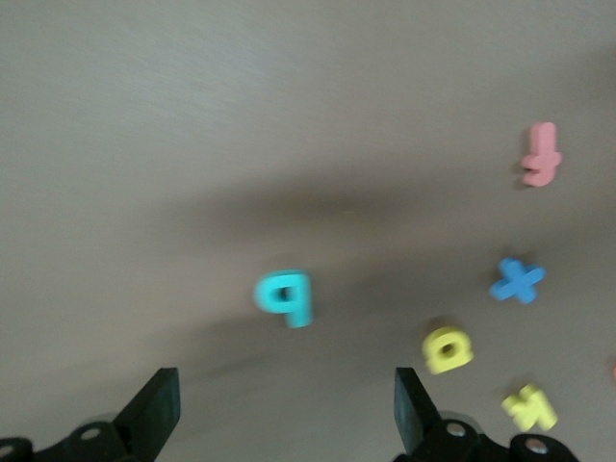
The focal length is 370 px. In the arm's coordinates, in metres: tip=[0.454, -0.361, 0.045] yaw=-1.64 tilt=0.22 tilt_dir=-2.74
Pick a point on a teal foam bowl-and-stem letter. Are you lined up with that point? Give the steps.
Teal foam bowl-and-stem letter: pixel (285, 296)
Going straight down, the gripper lands at: (283, 321)
Gap right in the picture ≈ 0.002 m
Gap up in the picture ≈ 0.015 m
Picture right, in the arm's axes = (cos(yaw), sin(yaw)) = (cos(-1.64), sin(-1.64)) = (-0.069, -0.998)
Picture up, in the arm's axes = (-sin(yaw), cos(yaw)) = (0.998, -0.069)
Move = gap right × picture right + gap up × picture up = 0.002 × (-0.069, -0.998) + 0.015 × (0.998, -0.069) = (0.015, -0.003) m
Target = tip + move = (0.454, -0.361) + (0.015, -0.003) = (0.469, -0.364) m
Distance to move = √(0.015² + (-0.003)²) = 0.015 m
Lined up (within 0.02 m)? 0.015 < 0.02, so yes
